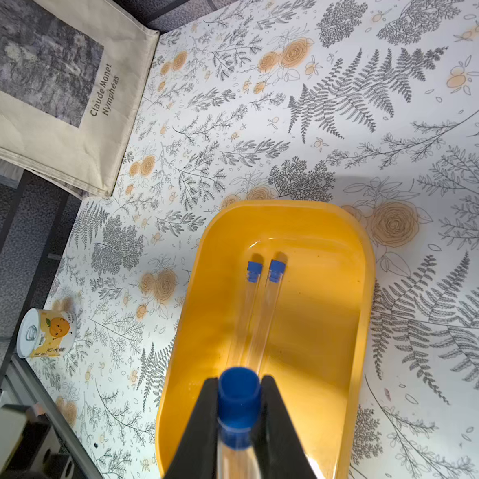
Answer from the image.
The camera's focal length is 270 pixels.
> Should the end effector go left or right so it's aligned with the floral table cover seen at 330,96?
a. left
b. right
b. right
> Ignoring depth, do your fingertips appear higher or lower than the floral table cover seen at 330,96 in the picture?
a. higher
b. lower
b. lower
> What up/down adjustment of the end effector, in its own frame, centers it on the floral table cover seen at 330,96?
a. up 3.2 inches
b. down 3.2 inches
a. up 3.2 inches
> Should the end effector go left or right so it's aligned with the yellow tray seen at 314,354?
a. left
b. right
b. right
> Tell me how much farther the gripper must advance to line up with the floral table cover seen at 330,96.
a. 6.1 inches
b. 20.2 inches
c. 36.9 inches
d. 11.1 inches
d. 11.1 inches
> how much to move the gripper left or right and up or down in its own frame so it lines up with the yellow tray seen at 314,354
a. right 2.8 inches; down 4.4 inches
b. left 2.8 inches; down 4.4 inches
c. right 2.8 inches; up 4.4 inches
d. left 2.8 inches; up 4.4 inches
a. right 2.8 inches; down 4.4 inches
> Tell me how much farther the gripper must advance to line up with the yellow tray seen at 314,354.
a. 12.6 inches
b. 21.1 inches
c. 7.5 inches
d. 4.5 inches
d. 4.5 inches
